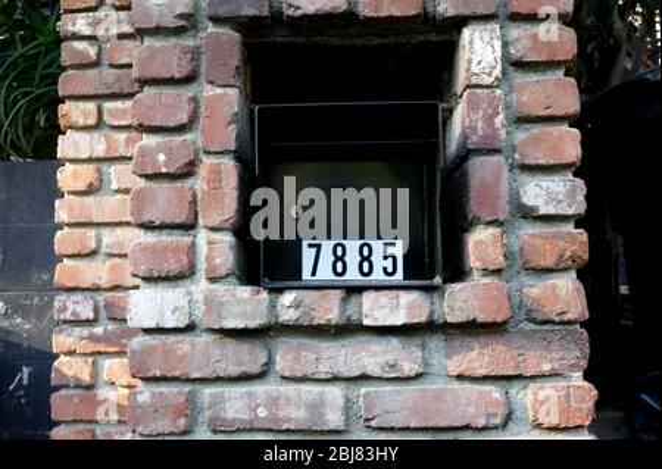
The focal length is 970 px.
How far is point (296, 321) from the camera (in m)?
1.296
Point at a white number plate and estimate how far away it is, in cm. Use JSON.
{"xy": [352, 260], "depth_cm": 137.4}
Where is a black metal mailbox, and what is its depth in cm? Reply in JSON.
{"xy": [349, 193], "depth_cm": 144.1}
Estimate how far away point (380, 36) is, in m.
1.370
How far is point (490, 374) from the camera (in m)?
1.297
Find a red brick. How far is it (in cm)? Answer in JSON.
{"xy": [350, 359], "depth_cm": 130.2}
